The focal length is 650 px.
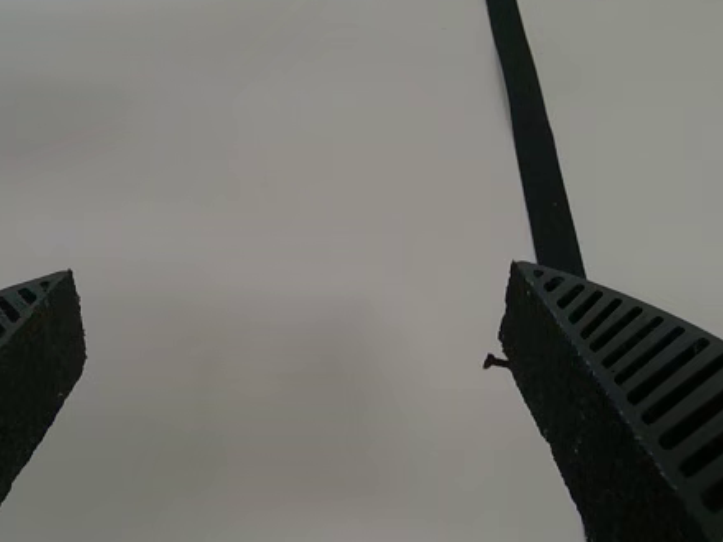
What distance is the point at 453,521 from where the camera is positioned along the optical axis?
0.262 meters

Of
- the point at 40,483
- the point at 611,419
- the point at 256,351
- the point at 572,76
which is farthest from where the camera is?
the point at 572,76

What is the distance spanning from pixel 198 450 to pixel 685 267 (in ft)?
0.876

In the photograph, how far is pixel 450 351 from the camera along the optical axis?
313mm

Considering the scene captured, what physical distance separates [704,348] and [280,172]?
0.320 meters

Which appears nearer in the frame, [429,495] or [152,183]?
[429,495]

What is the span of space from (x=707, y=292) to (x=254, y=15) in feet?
1.189

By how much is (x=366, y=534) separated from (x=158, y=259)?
0.178 meters

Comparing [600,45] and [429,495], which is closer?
[429,495]

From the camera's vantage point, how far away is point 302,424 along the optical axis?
11.26 inches

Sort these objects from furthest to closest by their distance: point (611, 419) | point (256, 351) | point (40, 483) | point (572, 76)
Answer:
point (572, 76) → point (256, 351) → point (40, 483) → point (611, 419)

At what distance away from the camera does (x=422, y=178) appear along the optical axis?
1.265 feet

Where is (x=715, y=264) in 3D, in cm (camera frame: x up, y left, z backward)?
(0.3, -18.9, -35.2)

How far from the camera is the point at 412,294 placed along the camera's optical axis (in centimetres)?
33.3

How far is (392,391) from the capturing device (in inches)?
11.73

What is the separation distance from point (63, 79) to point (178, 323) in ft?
0.749

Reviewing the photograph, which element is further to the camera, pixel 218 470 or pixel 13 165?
pixel 13 165

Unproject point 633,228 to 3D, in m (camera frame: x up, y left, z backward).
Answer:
(0.024, -0.151, -0.366)

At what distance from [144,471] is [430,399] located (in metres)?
0.130

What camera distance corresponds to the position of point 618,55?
18.48 inches

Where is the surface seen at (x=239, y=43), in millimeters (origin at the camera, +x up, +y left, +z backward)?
(163, 88, -466)

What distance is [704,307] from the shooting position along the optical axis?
0.335 m

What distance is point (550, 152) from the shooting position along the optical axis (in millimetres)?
403
